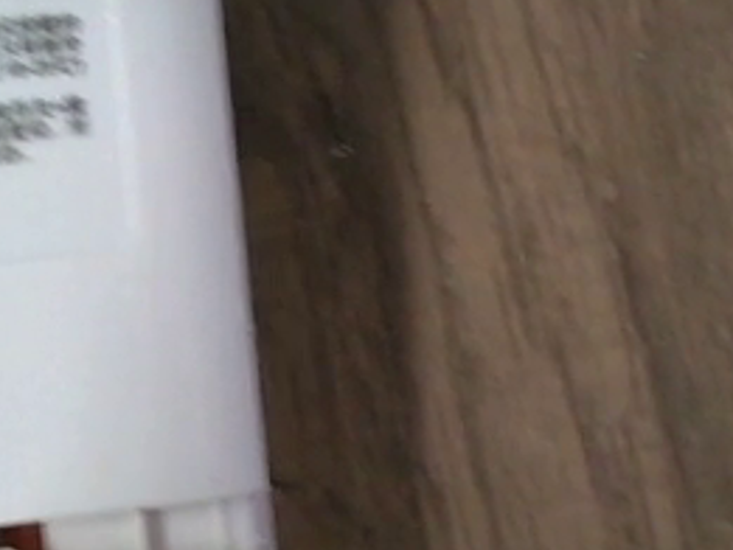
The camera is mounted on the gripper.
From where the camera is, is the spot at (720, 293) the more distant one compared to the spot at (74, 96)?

yep

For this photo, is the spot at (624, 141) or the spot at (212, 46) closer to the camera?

the spot at (212, 46)

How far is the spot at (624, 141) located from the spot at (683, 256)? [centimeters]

~1.9 cm

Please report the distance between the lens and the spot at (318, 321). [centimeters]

~15.5 cm

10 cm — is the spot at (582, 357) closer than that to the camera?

nope

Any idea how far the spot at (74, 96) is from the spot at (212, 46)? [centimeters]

~1.6 cm

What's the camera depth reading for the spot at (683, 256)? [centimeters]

~16.3 cm

